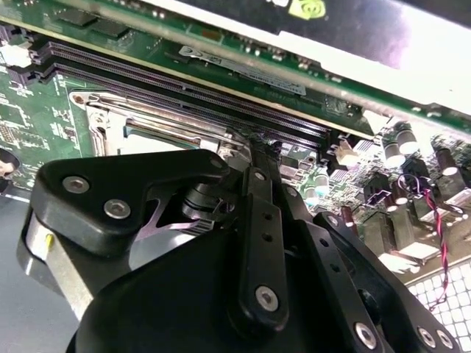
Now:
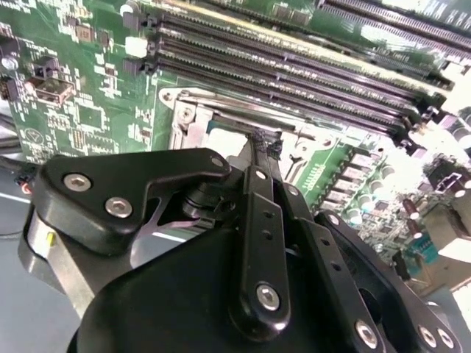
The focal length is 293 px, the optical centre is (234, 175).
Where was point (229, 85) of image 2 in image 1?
[136, 93]
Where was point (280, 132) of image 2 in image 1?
[199, 140]
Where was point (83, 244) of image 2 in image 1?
on the gripper
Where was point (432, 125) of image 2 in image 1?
[350, 147]
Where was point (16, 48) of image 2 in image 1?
out of view
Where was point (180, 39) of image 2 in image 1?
[71, 44]
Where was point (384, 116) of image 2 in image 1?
[305, 131]
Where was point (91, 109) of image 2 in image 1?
[8, 106]
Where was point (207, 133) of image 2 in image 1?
[125, 137]
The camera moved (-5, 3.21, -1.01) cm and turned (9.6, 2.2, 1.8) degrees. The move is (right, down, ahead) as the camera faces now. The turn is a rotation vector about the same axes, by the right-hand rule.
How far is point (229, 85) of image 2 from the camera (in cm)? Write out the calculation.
Same point in image 1: (136, 93)
Lens distortion: small
With the camera's turn undone = (136, 93) rotated by (-9.6, -2.2, -1.8) degrees = (125, 146)
Shift in x = 125 − 229 = -104 px
Pixels from centre = 125 − 234 = -109 px
Depth = (focal length × move right − pixels from centre × move ahead) / shift = (293 × (-5) − (-109) × (-1.01)) / (-104) = (-1465 − 110.09) / (-104) = -1575.09 / (-104) = 15.1 cm
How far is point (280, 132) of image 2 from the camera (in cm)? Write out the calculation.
Same point in image 1: (199, 140)
Lens distortion: small
With the camera's turn undone = (199, 140) rotated by (-9.6, -2.2, -1.8) degrees = (187, 191)
Shift in x = 187 − 280 = -93 px
Pixels from centre = 187 − 234 = -47 px
Depth = (focal length × move right − pixels from centre × move ahead) / shift = (293 × (-5) − (-47) × (-1.01)) / (-93) = (-1465 − 47.47) / (-93) = -1512.47 / (-93) = 16.3 cm
